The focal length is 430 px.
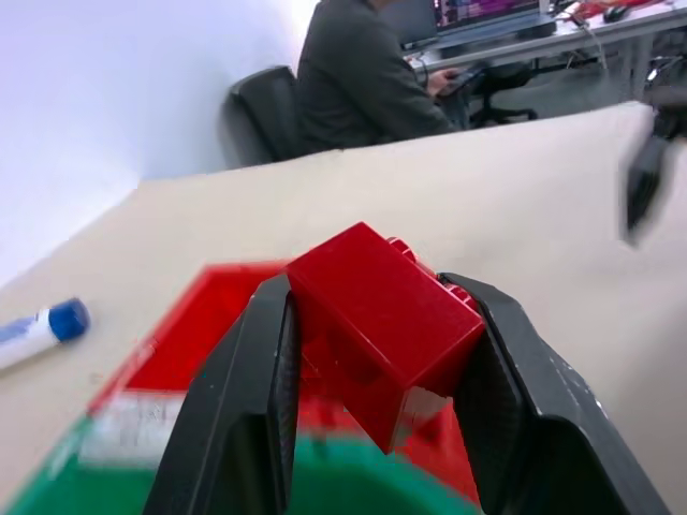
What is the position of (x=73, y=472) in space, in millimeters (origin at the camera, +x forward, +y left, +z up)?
(175, 113, -90)

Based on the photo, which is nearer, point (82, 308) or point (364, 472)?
point (364, 472)

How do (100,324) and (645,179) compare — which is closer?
(645,179)

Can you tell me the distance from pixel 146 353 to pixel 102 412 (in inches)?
1.39

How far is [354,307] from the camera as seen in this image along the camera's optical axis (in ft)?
0.26

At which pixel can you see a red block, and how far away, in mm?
(382, 311), 77 mm

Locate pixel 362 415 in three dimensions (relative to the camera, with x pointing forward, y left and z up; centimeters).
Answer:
(8.7, -0.4, -3.3)

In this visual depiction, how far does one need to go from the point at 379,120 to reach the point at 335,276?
93.4 centimetres

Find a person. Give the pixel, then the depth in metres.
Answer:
(365, 76), 0.917 metres

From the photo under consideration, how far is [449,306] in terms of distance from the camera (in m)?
0.07

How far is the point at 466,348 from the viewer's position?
0.07m

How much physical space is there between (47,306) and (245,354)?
54.5 cm

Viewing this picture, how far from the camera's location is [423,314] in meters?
0.07

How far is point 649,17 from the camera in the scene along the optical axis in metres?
1.10

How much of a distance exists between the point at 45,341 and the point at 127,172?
45.8 cm

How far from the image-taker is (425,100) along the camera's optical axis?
92.4cm

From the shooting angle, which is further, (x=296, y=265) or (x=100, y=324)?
(x=100, y=324)

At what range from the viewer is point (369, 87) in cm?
92.2

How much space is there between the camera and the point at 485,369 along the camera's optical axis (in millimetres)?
71
